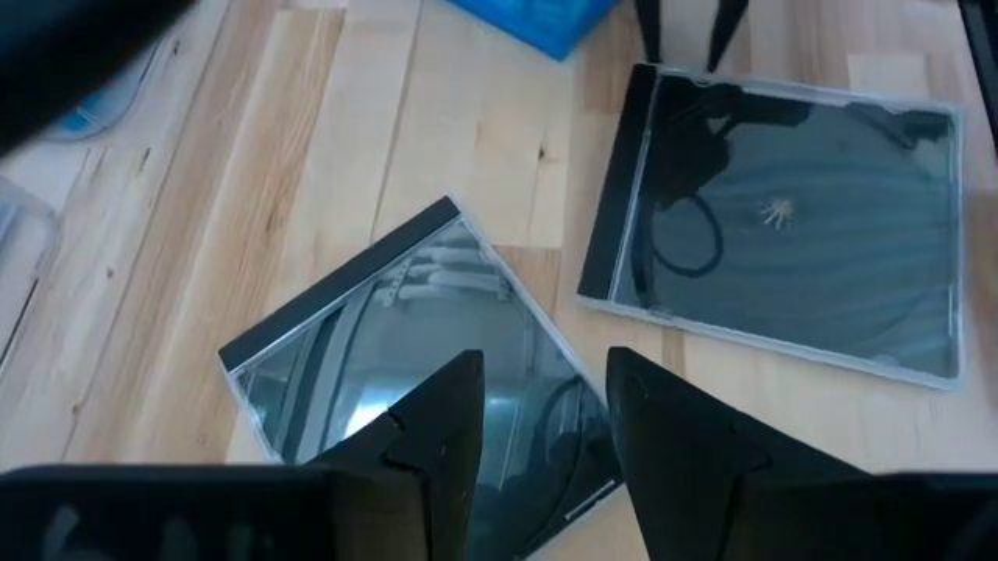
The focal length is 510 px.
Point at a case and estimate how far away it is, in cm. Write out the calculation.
Location: (777, 240)
Edge pixels: (609, 170), (961, 251)
Size in the image = sqrt((961 - 609)^2 + (251 - 170)^2) = 361 px
Actual size: about 15.5 cm
Distance = focal length * actual size / size in the image = 510 * 15.5 / 361 = 21.9 cm
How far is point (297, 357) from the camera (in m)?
0.23
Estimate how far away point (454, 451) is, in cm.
7.4
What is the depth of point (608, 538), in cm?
19.0
